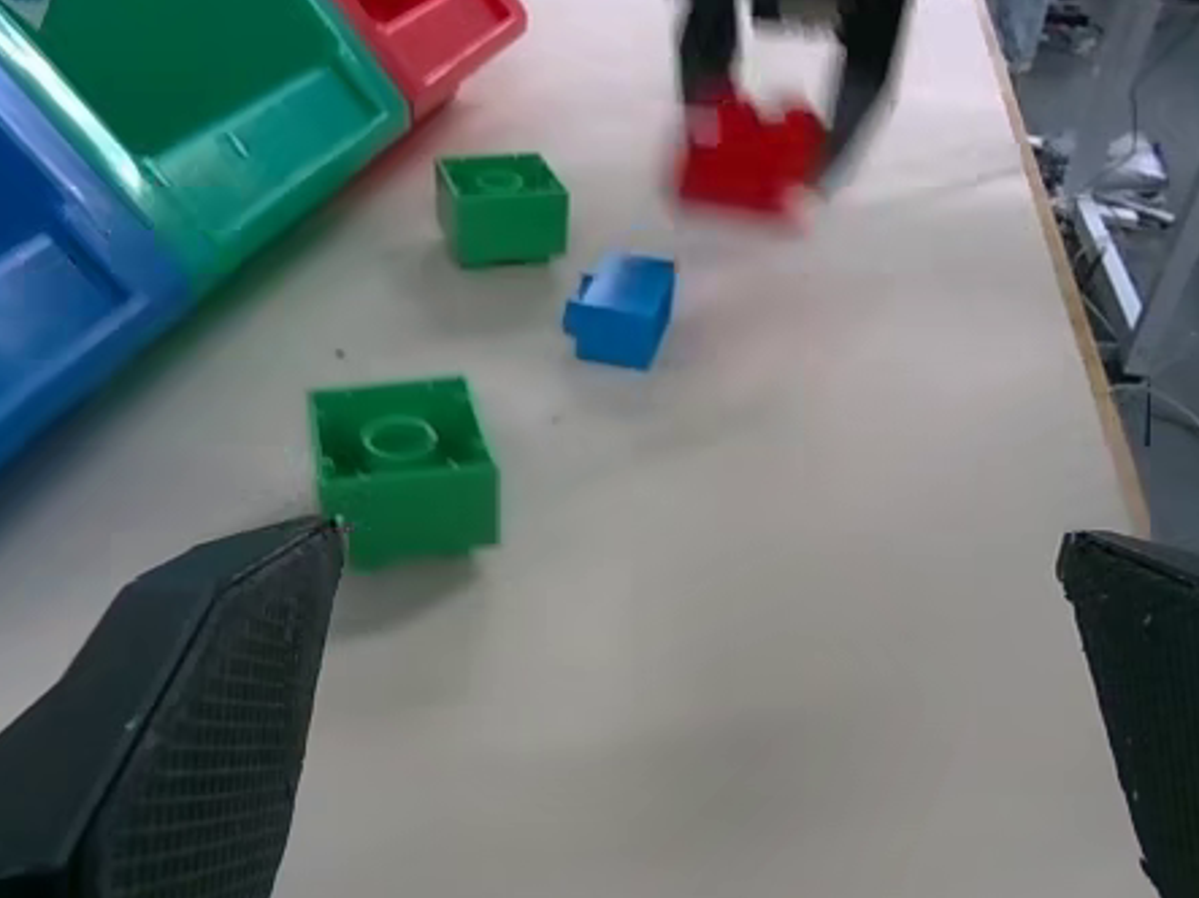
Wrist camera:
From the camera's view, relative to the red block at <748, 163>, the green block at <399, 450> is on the left.
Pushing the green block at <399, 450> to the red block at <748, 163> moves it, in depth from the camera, farther
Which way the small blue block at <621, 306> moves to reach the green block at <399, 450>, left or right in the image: left.
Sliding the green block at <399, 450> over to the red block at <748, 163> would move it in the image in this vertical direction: up.
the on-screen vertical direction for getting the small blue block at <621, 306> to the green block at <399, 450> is down
